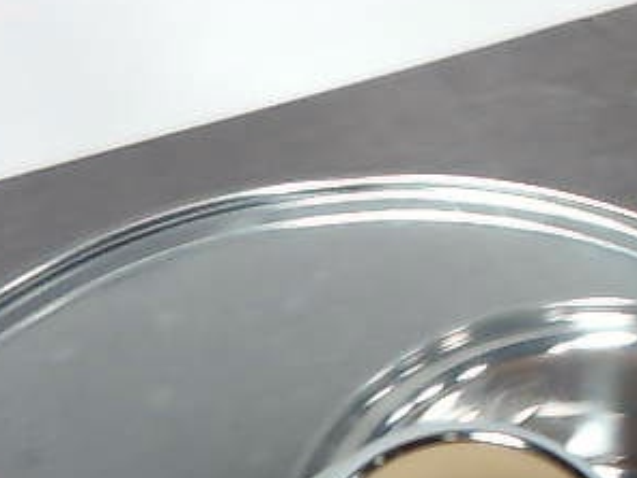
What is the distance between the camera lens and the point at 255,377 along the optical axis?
192 mm

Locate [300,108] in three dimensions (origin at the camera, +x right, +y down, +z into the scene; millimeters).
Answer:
(-14, -107, 839)

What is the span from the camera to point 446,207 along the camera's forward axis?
21.6 cm

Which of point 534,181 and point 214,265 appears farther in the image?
point 534,181

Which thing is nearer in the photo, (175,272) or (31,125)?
(175,272)

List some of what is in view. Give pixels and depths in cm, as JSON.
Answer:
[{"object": "lid", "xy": [149, 414], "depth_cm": 18.9}]

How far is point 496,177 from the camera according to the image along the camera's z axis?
0.718 m

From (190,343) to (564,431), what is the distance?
0.248 feet

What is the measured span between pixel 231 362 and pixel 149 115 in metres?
0.617

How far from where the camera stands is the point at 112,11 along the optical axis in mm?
745

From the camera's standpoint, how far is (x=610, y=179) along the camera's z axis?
27.28 inches

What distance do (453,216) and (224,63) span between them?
59.1 centimetres

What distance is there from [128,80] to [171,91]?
3.1 cm

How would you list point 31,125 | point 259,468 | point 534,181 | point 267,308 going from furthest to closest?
point 31,125, point 534,181, point 267,308, point 259,468

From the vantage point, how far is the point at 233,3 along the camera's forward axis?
76.0 cm

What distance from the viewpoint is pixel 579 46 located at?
33.35 inches

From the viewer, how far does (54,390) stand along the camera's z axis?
193 millimetres

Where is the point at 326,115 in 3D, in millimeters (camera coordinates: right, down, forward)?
(7, -100, 823)
